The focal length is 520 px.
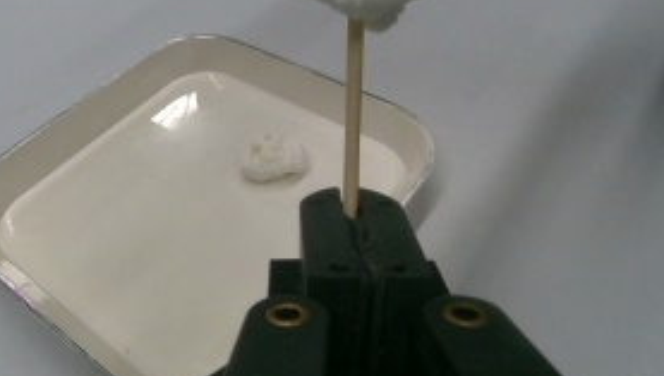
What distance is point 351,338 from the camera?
0.267 feet

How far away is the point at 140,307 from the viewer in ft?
0.59

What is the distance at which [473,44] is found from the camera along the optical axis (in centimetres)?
28.2

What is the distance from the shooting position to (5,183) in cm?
20.5

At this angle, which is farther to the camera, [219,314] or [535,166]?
[535,166]

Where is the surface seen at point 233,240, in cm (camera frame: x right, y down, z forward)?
(-3.8, 2.0, 19.7)

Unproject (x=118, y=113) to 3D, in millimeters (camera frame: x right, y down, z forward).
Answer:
(-102, -35, 240)

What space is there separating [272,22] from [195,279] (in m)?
0.17

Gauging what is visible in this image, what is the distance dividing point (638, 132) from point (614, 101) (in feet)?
0.07

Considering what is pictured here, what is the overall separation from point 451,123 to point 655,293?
10.4 centimetres

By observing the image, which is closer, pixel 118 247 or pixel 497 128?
pixel 118 247

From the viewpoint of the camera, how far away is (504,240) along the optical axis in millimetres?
200

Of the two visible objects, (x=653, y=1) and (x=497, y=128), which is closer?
(x=497, y=128)

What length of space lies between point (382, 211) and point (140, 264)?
0.390ft

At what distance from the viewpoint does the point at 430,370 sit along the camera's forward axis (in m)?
0.07

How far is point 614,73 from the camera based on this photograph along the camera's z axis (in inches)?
10.43

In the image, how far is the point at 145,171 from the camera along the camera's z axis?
0.22 meters
